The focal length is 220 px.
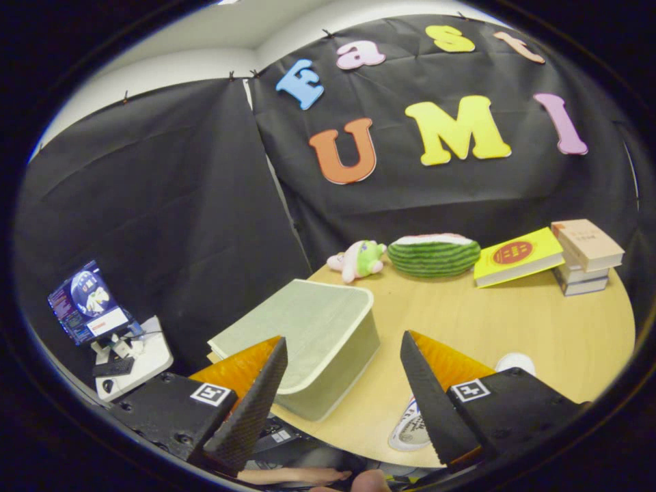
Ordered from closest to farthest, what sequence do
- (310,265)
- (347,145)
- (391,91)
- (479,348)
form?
1. (479,348)
2. (391,91)
3. (347,145)
4. (310,265)

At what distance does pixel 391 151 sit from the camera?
2.551 feet

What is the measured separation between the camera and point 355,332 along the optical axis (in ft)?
1.186

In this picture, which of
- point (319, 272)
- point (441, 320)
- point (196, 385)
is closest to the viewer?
point (196, 385)

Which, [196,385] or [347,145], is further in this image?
[347,145]

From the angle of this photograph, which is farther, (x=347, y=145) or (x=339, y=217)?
(x=339, y=217)

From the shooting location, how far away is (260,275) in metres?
1.148

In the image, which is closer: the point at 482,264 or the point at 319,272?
the point at 482,264

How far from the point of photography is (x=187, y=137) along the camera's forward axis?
2.614 feet

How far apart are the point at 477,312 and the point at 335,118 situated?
987mm

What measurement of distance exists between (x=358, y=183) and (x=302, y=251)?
1.902ft

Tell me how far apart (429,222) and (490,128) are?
529mm

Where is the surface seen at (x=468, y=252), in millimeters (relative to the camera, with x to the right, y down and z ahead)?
(413, 21, 555)

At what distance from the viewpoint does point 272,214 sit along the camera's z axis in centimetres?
115.7

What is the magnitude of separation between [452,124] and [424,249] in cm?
56.1

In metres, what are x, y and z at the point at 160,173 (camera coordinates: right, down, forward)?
(-0.810, -0.402, 0.765)

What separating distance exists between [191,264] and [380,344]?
3.097 feet

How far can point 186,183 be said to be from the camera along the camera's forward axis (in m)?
0.866

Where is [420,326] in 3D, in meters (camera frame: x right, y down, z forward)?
(0.223, 0.226, 0.467)

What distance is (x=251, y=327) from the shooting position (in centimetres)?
41.7

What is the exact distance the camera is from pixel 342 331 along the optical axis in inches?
13.34

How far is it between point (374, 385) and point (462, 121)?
3.164 feet

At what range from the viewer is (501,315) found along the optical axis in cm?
37.9
